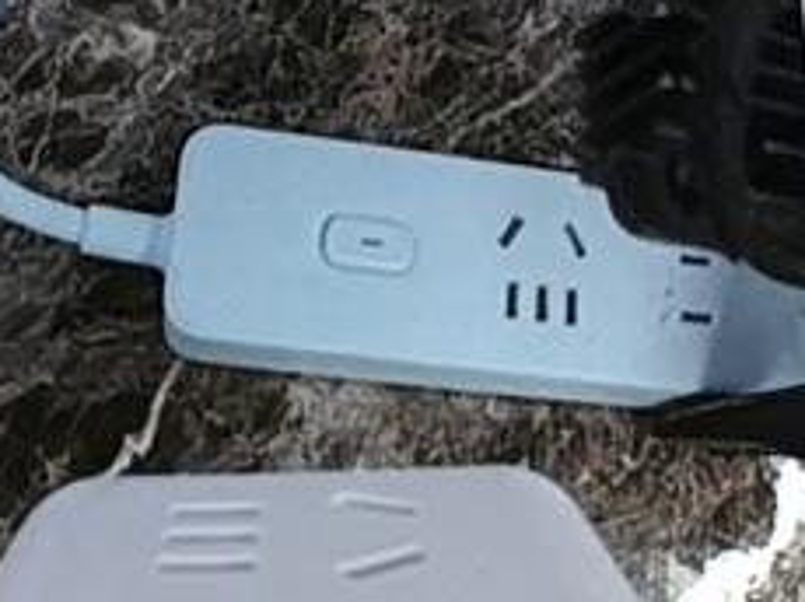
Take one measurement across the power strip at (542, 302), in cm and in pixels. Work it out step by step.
Actual size ≈ 4.6 cm
Edge pixels: (529, 398), (560, 173)
Size in the image = √((560 - 529)² + (398 - 173)²) = 227 px
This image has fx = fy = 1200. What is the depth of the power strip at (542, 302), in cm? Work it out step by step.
Depth = focal length × actual size / size in the image = 1200 × 4.6 / 227 = 24.3 cm
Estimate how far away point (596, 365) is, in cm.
23.5
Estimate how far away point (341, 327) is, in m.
0.23
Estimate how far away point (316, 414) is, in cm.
25.1
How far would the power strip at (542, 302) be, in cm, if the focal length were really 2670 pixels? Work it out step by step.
Depth = focal length × actual size / size in the image = 2670 × 4.6 / 227 = 54.1 cm
